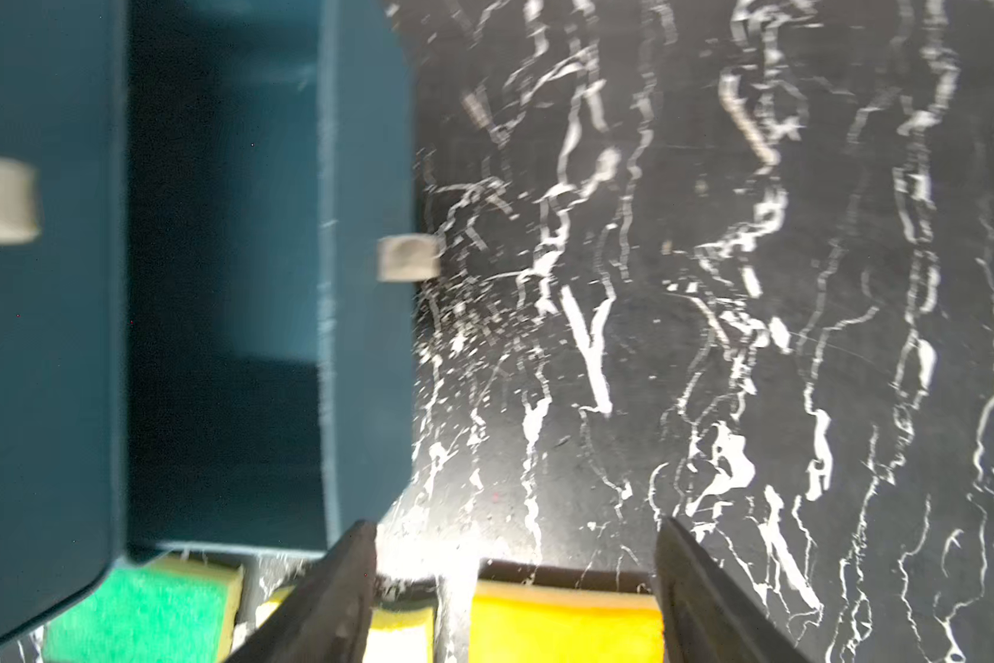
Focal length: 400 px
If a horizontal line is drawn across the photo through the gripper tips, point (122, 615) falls below it.
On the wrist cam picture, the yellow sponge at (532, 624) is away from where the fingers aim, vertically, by 17.2 centimeters down.
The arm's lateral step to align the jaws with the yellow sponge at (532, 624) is 0.8 centimeters to the right.
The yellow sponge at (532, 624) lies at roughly 23.6 centimeters from the camera.
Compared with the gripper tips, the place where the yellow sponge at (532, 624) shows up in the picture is lower.
